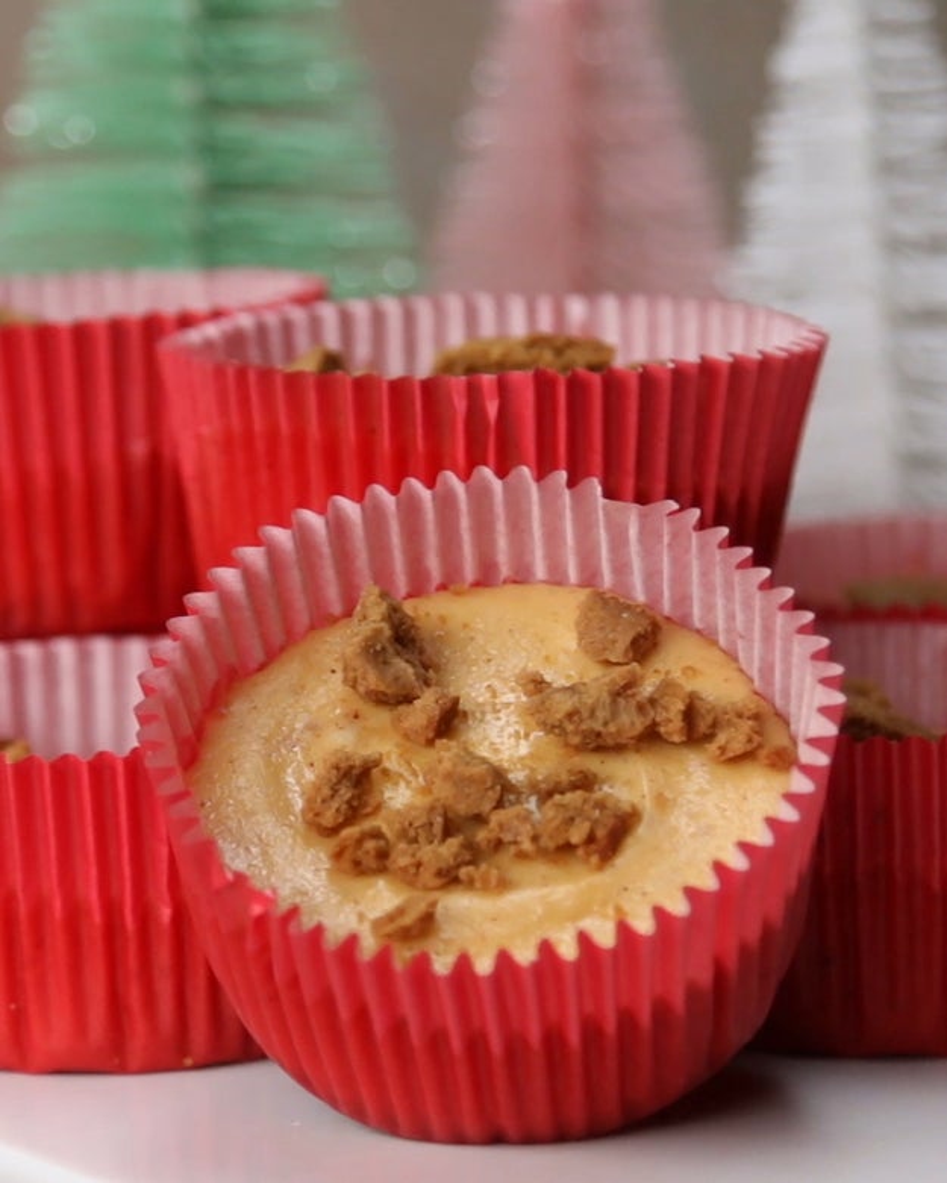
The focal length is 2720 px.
Input: Less than 10 cm from the camera: is that where the pleated paper liner at 544,1001 is?
Output: No
Input: Compute the depth of the baked dessert batter at 490,771 in camera coordinates. In cm, please. Number only.
Output: 26.2
Input: Who's farther from the camera here, the surface at 782,262 or the gingerbread cookie crumb at 525,355?
Output: surface at 782,262
Input: Depth reading at the surface at 521,265 in cm? Number only.
Output: 42.5
